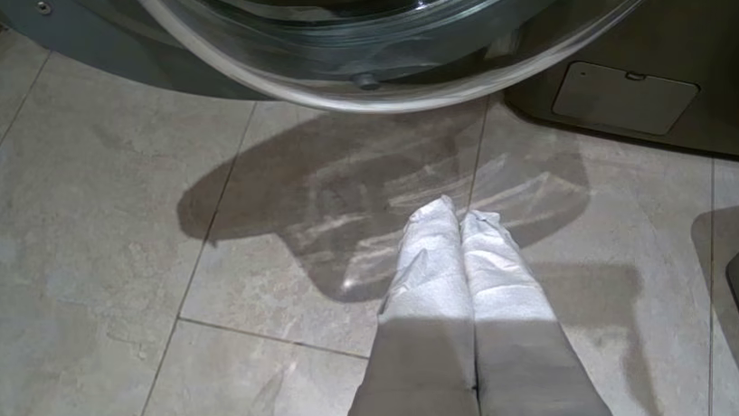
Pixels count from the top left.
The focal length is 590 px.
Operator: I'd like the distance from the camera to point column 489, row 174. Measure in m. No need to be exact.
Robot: About 0.82 meters.
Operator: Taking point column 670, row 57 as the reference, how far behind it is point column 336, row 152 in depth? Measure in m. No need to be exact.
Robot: About 0.18 meters.
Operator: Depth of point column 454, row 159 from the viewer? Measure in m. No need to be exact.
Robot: About 0.83 meters.
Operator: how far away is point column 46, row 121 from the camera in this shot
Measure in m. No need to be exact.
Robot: About 0.89 meters.
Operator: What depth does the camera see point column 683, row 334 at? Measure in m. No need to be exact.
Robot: About 0.71 meters.
